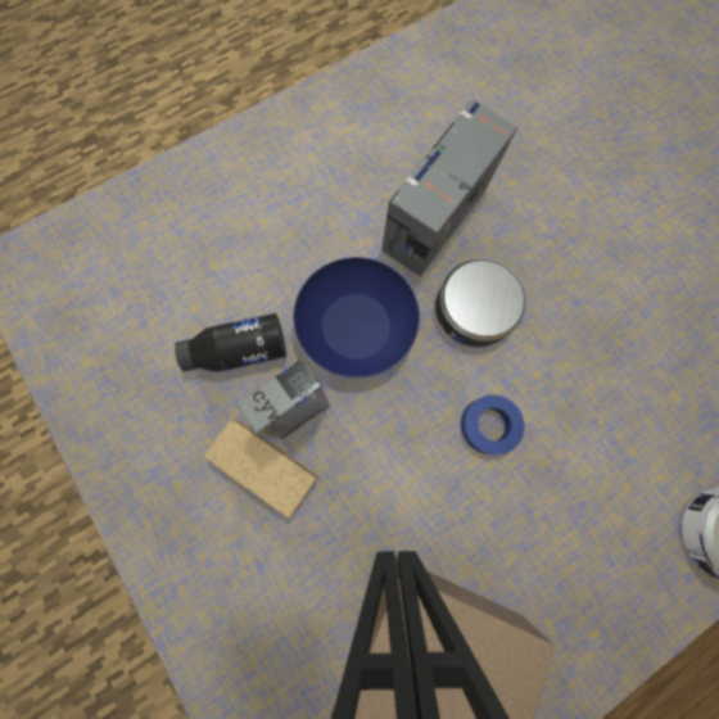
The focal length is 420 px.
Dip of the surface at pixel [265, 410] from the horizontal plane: 0 degrees
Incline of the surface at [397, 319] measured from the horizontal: 40 degrees
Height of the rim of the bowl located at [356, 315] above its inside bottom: 33 mm
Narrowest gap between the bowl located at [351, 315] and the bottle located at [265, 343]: 14 mm
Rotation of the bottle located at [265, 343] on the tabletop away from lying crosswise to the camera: 13 degrees
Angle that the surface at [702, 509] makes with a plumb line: 1 degree
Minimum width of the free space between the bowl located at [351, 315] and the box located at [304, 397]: 13 mm
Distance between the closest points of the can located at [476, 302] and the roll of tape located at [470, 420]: 51 mm
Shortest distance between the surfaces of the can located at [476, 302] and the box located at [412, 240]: 25 mm
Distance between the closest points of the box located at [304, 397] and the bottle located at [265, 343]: 36 mm
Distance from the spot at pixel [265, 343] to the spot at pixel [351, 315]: 98 mm
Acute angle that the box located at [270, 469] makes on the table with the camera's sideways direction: 34 degrees
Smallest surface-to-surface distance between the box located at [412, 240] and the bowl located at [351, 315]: 24 mm
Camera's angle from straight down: 13 degrees
